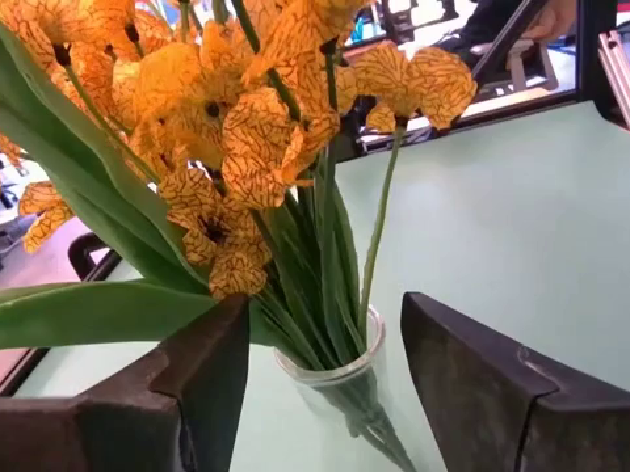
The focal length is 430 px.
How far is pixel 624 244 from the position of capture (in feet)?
1.278

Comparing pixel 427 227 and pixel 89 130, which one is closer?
pixel 89 130

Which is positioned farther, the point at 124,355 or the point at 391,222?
the point at 391,222

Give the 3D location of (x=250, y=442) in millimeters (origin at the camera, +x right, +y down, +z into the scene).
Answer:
(-48, 152, 307)

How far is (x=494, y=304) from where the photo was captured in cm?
36.6

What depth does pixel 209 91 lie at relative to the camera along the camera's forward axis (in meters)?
0.110

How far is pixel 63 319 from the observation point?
0.097m

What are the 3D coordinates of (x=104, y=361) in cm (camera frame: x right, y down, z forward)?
(-22.3, 13.3, 43.3)

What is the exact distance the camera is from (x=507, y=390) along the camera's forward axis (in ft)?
0.213

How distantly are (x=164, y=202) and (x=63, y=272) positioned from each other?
3.184 meters

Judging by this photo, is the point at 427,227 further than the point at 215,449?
Yes

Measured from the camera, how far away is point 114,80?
0.115m

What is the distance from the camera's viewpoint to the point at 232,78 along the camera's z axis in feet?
0.354

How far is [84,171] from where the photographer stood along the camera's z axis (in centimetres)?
10.5

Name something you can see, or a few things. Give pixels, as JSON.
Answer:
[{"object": "yellow flowers", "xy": [230, 118]}]

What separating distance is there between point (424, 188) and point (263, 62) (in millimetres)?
507

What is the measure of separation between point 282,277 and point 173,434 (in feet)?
0.268

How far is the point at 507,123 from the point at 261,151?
67.9 centimetres
